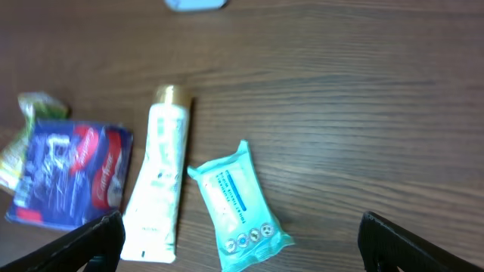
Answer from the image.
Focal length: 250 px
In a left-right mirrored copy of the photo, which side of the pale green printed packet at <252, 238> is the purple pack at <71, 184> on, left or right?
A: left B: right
B
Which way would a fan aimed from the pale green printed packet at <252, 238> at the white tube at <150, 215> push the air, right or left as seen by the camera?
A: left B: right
A
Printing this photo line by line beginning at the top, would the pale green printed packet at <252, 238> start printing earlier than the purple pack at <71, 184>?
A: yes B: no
B
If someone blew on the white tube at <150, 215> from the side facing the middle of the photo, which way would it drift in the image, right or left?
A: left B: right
A
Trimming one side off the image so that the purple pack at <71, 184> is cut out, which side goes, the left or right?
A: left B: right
A
